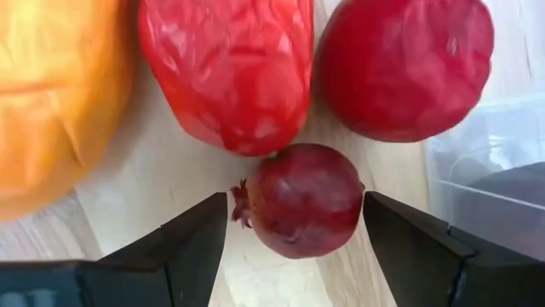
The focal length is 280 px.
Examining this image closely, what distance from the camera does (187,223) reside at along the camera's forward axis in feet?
0.251

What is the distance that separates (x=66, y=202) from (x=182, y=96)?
7.6 cm

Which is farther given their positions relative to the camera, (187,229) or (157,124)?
(157,124)

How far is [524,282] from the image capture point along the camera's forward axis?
46mm

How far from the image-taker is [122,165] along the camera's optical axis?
0.120 metres

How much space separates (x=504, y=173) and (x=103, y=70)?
0.224 m

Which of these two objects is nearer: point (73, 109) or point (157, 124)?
point (73, 109)

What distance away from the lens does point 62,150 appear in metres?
0.082

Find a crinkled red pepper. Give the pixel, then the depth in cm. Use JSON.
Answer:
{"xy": [230, 72], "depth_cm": 8.4}

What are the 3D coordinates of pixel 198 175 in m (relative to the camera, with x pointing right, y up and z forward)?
(-0.036, -0.009, 0.130)

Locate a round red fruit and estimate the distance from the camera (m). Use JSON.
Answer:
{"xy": [404, 69], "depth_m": 0.093}

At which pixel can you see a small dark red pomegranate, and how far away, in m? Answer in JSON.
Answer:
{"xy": [297, 200], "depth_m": 0.104}

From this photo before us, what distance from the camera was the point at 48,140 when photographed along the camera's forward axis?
78mm

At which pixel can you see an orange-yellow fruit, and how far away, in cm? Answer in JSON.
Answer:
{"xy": [51, 101], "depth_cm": 7.5}

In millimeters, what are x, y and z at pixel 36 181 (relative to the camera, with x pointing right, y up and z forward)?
(-71, -7, 81)

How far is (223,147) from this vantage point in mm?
96

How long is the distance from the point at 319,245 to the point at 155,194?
76 mm

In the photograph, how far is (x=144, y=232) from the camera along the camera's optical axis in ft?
0.408

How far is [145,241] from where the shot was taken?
66 millimetres

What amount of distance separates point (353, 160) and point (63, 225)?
141mm

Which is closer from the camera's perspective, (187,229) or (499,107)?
(187,229)
